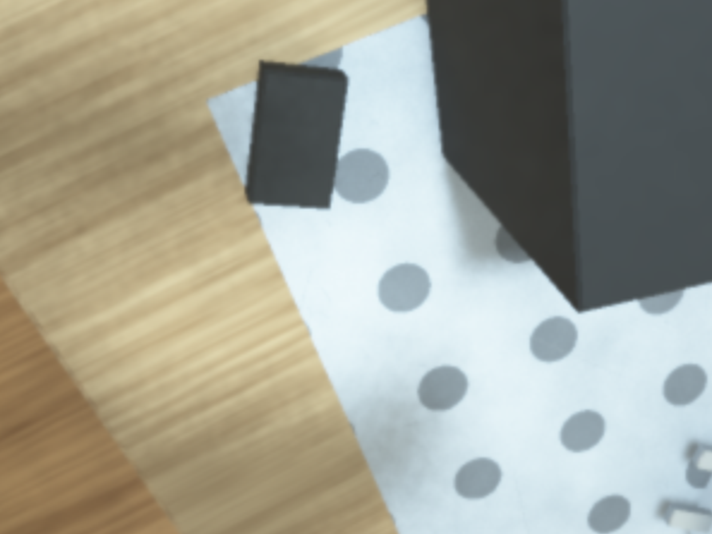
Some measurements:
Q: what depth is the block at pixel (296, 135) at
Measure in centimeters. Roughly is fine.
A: 26
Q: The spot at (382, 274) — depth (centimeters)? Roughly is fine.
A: 29
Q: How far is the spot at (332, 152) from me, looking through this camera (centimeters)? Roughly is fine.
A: 27
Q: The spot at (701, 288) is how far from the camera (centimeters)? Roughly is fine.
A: 32
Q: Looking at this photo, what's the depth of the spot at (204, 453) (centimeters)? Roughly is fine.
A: 31
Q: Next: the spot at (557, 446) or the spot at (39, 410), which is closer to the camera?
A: spot at (557, 446)
